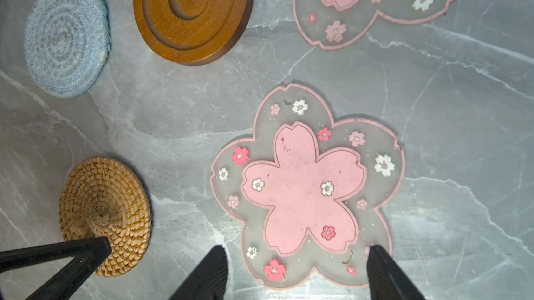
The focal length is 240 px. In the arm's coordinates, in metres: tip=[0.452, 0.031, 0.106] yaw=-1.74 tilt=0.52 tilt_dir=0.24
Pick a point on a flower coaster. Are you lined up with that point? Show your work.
Flower coaster: at (305, 180)
Going straight down, the gripper lands at: (324, 194)
Gap right in the picture ~ -0.016 m
Gap up in the picture ~ 0.009 m
Picture right, in the arm's axes = (cos(yaw), sin(yaw)) = (cos(-1.74), sin(-1.74)) = (-0.168, -0.986)
Picture up, in the arm's axes = (-sin(yaw), cos(yaw)) = (0.986, -0.168)
Move = gap right * picture right + gap up * picture up = -0.016 * (-0.168, -0.986) + 0.009 * (0.986, -0.168) = (0.012, 0.014) m
Target = tip + move = (0.452, 0.031) + (0.012, 0.014) = (0.464, 0.045) m
Distance to move = sqrt(0.012**2 + 0.014**2) = 0.018 m
Lined up (within 0.02 m)? 0.018 < 0.02, so yes
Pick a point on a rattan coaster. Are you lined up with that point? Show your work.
Rattan coaster: at (104, 205)
Going straight down, the gripper lands at: (324, 194)
Gap right in the picture ~ -0.211 m
Gap up in the picture ~ -0.023 m
Picture right, in the arm's axes = (cos(yaw), sin(yaw)) = (cos(-1.74), sin(-1.74)) = (-0.168, -0.986)
Picture up, in the arm's axes = (-sin(yaw), cos(yaw)) = (0.986, -0.168)
Move = gap right * picture right + gap up * picture up = -0.211 * (-0.168, -0.986) + (-0.023) * (0.986, -0.168) = (0.013, 0.212) m
Target = tip + move = (0.452, 0.031) + (0.013, 0.212) = (0.465, 0.243) m
Distance to move = sqrt(0.013**2 + 0.212**2) = 0.212 m
Lined up (within 0.02 m)? 0.212 >= 0.02, so no
